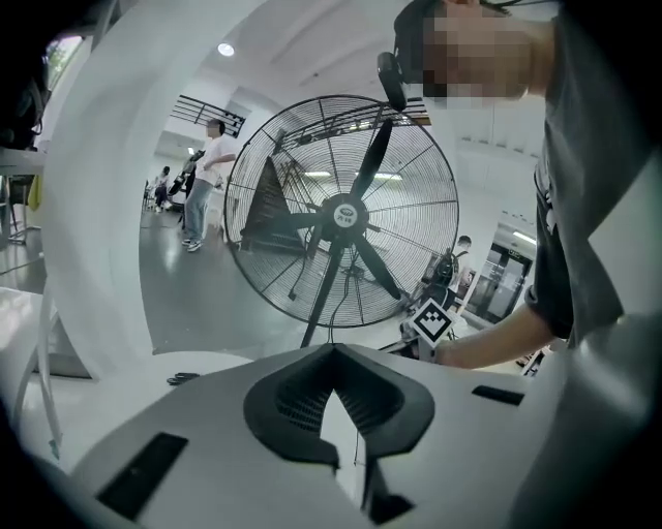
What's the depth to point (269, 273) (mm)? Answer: It's roughly 514 millimeters from the lens.
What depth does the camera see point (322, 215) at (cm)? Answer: About 45.4 centimeters from the camera.
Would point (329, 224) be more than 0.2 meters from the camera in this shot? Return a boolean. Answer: True
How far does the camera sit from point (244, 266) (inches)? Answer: I'd say 19.6 inches.
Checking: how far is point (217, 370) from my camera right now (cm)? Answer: Around 23.7 centimeters.
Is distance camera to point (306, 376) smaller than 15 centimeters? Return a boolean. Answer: True
